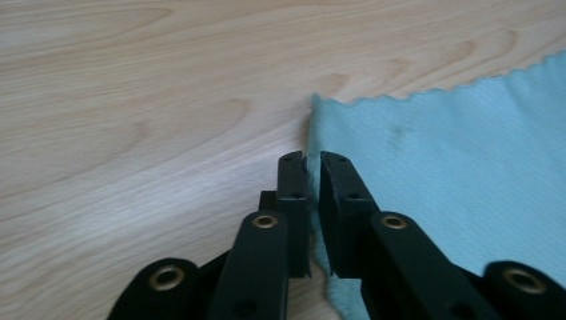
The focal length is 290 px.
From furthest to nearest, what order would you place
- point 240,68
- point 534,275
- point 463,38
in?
point 463,38 > point 240,68 > point 534,275

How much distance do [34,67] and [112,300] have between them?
4.03 inches

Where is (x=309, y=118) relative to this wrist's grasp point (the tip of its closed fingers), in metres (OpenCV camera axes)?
(0.001, -0.025, 0.013)

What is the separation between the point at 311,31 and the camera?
0.150 m

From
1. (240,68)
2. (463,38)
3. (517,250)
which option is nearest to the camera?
(517,250)

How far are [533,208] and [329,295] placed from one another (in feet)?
0.292

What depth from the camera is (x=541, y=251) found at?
0.329 ft

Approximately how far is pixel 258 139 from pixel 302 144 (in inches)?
0.76

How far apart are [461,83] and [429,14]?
5.0cm

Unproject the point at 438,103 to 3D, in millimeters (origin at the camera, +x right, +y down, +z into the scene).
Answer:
(73, -26, 133)

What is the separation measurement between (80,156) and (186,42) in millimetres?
69

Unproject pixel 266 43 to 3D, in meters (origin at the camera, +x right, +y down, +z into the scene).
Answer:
(-0.008, -0.058, 0.143)

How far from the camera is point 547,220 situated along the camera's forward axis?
10.9 centimetres

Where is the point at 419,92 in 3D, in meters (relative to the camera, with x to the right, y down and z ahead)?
(0.068, -0.033, 0.142)

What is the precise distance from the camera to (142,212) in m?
0.103

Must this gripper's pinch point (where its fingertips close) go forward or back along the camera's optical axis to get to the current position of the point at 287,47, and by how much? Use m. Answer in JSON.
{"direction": "forward", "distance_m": 0.031}

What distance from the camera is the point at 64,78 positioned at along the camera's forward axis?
121 mm

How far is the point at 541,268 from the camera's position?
0.320 ft

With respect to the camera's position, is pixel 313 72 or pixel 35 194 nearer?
pixel 35 194

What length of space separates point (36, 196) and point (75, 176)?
0.043 feet

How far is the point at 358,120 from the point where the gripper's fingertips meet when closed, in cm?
3.1

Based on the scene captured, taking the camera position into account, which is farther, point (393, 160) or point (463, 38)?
point (463, 38)

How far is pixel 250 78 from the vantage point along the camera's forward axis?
0.436 ft

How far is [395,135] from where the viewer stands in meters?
0.116

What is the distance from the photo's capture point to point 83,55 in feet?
0.415

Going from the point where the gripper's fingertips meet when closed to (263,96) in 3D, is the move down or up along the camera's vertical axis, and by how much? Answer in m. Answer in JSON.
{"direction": "up", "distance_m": 0.035}
